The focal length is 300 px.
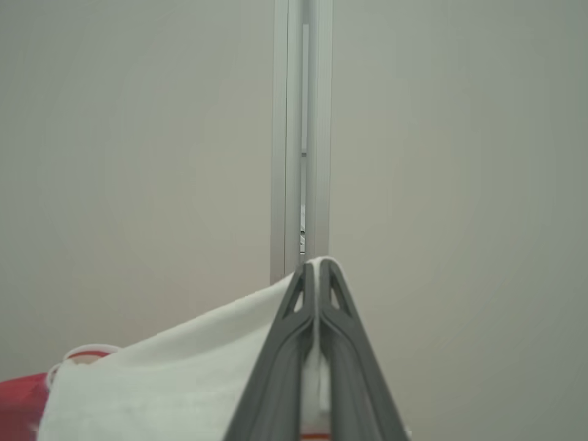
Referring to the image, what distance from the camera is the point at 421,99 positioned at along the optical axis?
0.362 metres

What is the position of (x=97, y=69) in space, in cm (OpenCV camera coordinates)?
(-27.9, -21.4, 45.6)

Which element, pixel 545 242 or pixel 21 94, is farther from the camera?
pixel 21 94

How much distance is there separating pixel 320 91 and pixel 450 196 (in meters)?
0.216

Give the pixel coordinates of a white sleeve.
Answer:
(178, 374)

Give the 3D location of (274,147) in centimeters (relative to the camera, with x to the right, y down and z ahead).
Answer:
(-2.7, -10.0, 42.9)

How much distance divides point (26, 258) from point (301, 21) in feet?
1.761

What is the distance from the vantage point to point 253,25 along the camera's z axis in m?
0.429

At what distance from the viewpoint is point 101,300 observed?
0.460m

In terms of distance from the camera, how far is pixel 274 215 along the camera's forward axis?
16.67 inches

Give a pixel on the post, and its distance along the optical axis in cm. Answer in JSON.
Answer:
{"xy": [301, 135], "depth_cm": 42.5}

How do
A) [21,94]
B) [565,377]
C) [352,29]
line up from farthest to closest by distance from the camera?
[21,94]
[352,29]
[565,377]

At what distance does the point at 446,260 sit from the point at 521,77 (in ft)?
0.722

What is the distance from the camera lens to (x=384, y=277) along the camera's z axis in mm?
358

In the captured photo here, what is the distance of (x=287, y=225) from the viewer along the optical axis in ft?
1.386

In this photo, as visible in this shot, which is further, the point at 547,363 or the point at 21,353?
the point at 21,353

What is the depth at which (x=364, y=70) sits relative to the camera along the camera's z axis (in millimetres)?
402

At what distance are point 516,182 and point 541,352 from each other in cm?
18.7

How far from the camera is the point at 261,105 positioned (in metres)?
0.426
